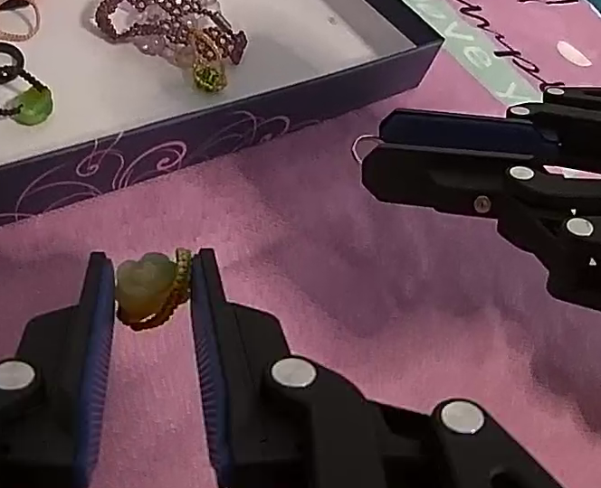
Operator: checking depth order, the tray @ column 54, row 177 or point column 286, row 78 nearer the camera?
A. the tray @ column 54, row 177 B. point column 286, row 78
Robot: A
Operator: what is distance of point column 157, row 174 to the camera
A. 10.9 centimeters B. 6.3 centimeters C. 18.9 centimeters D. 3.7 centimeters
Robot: C
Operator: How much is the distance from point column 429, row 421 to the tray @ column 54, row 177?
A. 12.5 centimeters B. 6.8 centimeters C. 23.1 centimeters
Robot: A
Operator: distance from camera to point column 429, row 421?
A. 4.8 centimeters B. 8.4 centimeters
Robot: B
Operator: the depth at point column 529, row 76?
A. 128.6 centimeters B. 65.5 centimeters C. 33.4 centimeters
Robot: C
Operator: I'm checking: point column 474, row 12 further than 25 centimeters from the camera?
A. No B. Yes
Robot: B
